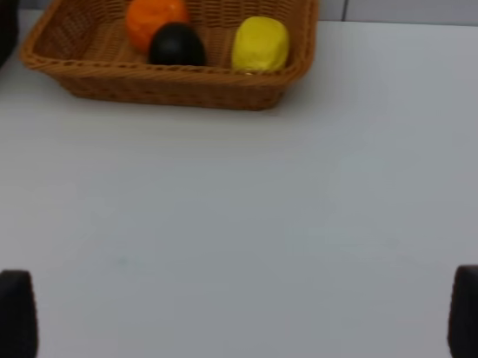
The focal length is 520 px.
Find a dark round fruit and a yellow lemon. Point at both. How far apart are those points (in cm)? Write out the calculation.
Dark round fruit: at (178, 43), depth: about 51.6 cm
Yellow lemon: at (260, 43), depth: about 51.2 cm
Offset across the image: about 8.0 cm
Depth offset = 51.6 - 51.2 = 0.4 cm
Straight-line distance = sqrt(offset across the image^2 + depth offset^2) = sqrt(8.0^2 + 0.4^2) = 8.0 cm
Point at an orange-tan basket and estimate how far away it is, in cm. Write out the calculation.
Position in the image: (169, 89)
Edge pixels: (27, 33), (315, 44)
Span in the image = sqrt((315 - 27)^2 + (44 - 33)^2) = 288 px
Real span: about 29.2 cm
Distance = focal length * real span / span in the image = 520 * 29.2 / 288 = 52.7 cm
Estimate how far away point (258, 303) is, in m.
0.402
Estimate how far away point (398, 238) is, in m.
0.437
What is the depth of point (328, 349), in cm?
37.6
